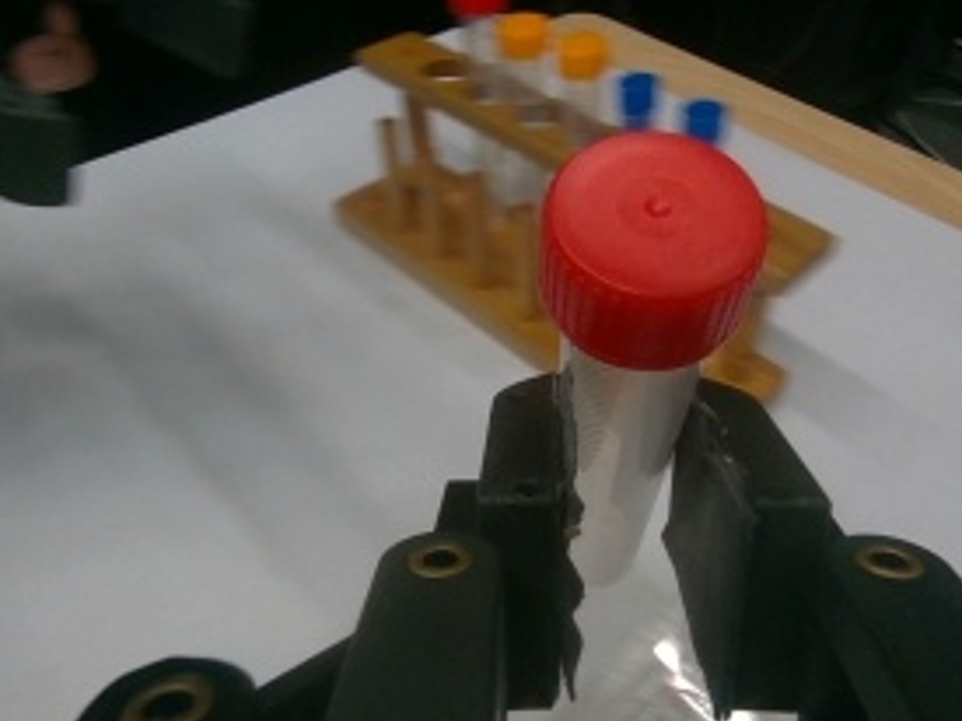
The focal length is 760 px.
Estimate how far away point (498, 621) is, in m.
0.062
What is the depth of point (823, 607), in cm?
7.1
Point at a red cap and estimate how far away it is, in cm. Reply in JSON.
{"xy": [652, 211], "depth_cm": 6.5}
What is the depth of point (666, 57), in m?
0.601
